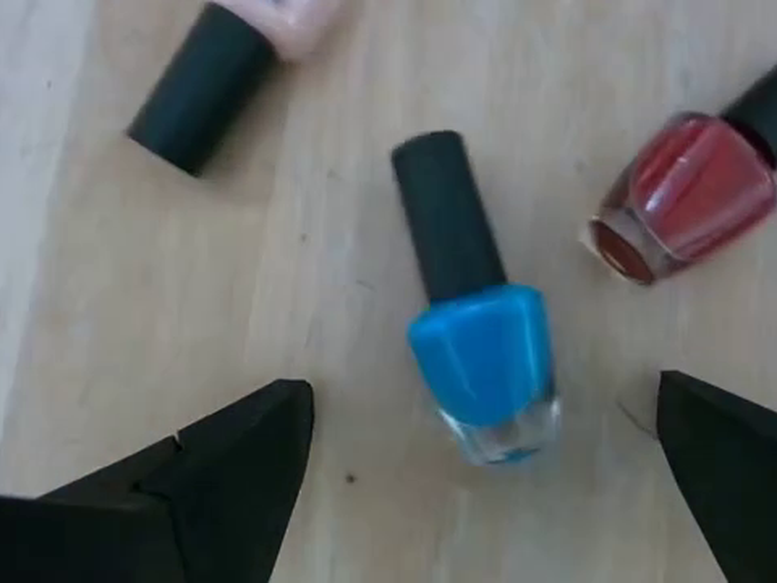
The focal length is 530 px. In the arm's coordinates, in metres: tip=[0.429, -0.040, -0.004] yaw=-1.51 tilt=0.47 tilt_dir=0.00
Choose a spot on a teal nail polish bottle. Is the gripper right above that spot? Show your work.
Teal nail polish bottle: at (478, 350)
Where the gripper would land: (483, 388)
Offset right in the image ~ -0.004 m
Offset up in the image ~ 0.007 m
Image right, in the arm's axes = (cos(yaw), sin(yaw)) = (cos(-1.51), sin(-1.51)) = (0.061, -0.998)
Image up, in the arm's axes = (-sin(yaw), cos(yaw)) = (0.998, 0.061)
Move = offset right * image right + offset up * image up = -0.004 * (0.061, -0.998) + 0.007 * (0.998, 0.061) = (0.007, 0.004) m
New position = tip + move = (0.429, -0.040) + (0.007, 0.004) = (0.436, -0.036) m
Distance to move = sqrt(0.007**2 + 0.004**2) = 0.008 m
Lined up (within 0.02 m)? 0.008 < 0.02, so yes
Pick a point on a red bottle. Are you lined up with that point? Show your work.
Red bottle: at (690, 185)
Where the gripper would land: (483, 388)
Offset right in the image ~ 0.036 m
Offset up in the image ~ 0.038 m
Image right, in the arm's axes = (cos(yaw), sin(yaw)) = (cos(-1.51), sin(-1.51)) = (0.061, -0.998)
Image up, in the arm's axes = (-sin(yaw), cos(yaw)) = (0.998, 0.061)
Move = offset right * image right + offset up * image up = 0.036 * (0.061, -0.998) + 0.038 * (0.998, 0.061) = (0.040, -0.034) m
New position = tip + move = (0.429, -0.040) + (0.040, -0.034) = (0.469, -0.074) m
Distance to move = sqrt(0.040**2 + (-0.034)**2) = 0.052 m
Lined up (within 0.02 m)? 0.052 >= 0.02, so no
